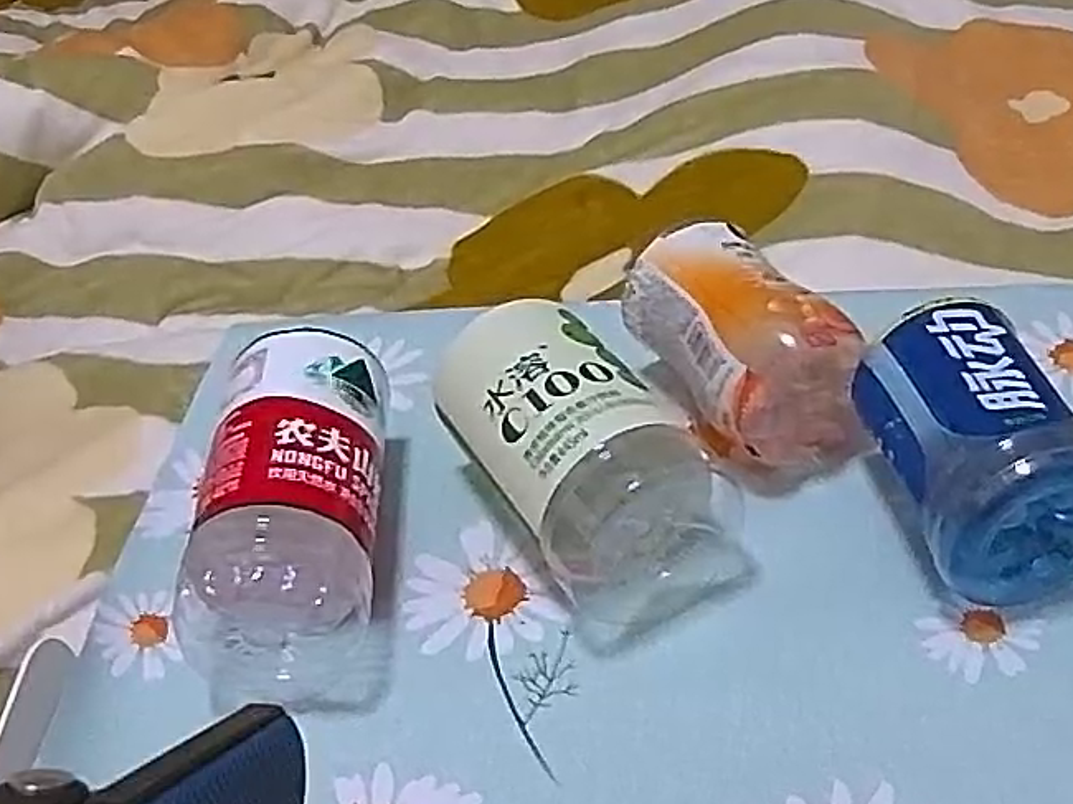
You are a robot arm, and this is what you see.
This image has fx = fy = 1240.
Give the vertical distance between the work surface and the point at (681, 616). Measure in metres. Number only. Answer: 0.000
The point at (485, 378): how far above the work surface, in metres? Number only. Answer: 0.054
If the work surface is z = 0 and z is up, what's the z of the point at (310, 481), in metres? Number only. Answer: 0.054
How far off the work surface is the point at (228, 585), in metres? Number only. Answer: 0.040
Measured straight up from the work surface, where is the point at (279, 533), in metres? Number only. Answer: 0.050
